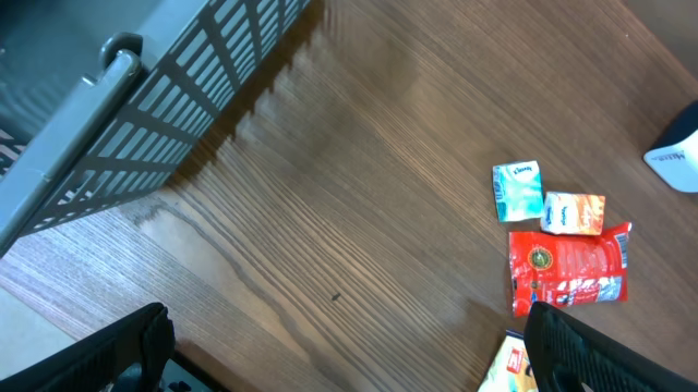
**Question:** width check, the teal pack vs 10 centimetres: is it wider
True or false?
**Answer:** false

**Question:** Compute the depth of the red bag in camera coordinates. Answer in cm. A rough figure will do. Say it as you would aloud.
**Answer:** forty-five centimetres

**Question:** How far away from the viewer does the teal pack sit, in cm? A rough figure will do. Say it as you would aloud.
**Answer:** forty-four centimetres

